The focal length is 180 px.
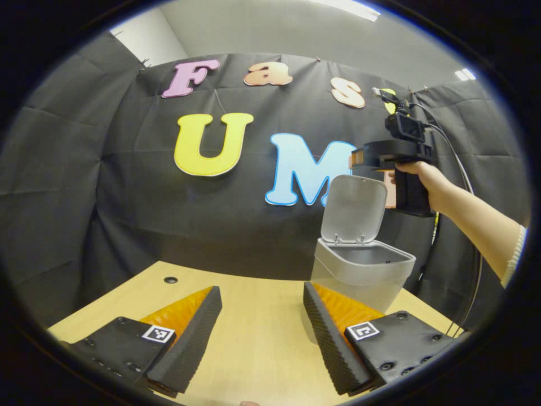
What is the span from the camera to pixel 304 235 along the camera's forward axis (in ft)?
2.48

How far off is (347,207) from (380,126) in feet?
2.01

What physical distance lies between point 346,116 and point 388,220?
610 mm

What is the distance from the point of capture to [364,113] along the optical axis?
72.2 cm

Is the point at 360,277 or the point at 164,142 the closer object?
the point at 360,277

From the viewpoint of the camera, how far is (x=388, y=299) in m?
0.31

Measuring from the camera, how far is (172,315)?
84 mm

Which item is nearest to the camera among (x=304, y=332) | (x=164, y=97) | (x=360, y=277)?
(x=360, y=277)

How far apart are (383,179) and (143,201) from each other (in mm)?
1123

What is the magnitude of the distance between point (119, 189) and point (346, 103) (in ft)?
4.12

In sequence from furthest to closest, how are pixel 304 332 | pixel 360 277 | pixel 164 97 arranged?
pixel 164 97
pixel 304 332
pixel 360 277

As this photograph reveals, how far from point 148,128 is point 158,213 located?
500mm

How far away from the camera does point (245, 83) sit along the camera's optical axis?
72.6 centimetres

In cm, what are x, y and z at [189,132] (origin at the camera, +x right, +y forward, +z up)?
(-36.1, 69.7, 36.4)

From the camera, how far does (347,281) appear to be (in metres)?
0.30

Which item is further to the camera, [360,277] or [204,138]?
[204,138]

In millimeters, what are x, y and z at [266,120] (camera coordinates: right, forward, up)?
(-14, 735, 420)

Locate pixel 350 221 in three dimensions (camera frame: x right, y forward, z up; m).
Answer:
(0.242, 0.501, -0.060)

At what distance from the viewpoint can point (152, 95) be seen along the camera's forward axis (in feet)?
2.21

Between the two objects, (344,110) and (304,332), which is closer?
(304,332)

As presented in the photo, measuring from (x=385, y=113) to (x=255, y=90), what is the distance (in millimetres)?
710

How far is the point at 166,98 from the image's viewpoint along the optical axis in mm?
684

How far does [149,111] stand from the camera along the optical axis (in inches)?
26.76
